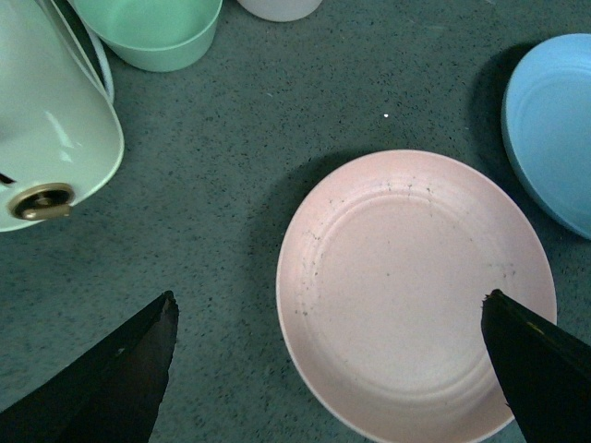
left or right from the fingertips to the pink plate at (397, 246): Right.
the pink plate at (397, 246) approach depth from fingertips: 7.0 in.
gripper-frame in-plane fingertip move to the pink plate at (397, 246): 3.0 in right, 3.8 in down.
